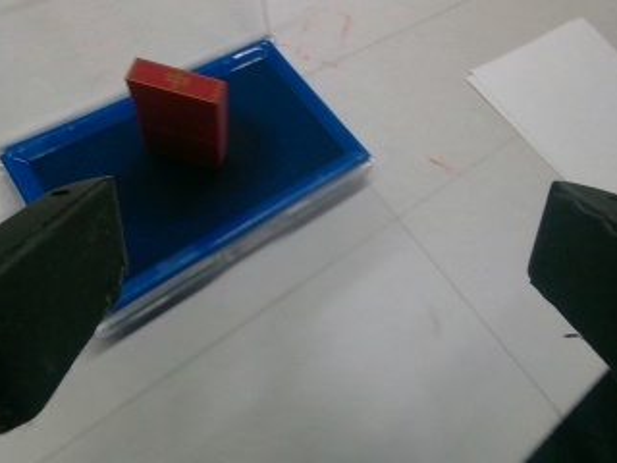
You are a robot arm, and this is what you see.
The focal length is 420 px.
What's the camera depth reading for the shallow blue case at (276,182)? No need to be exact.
approximately 179 millimetres
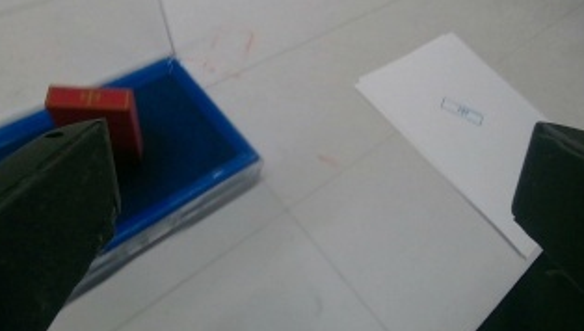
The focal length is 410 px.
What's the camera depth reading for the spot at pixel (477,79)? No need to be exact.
approximately 300 millimetres
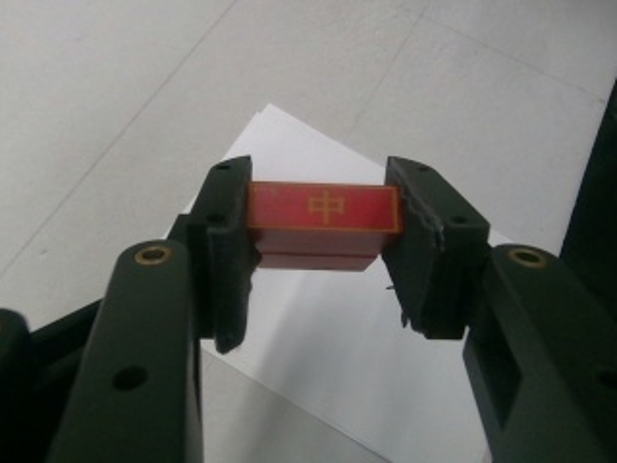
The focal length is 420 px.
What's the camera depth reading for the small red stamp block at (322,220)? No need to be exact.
approximately 86 millimetres
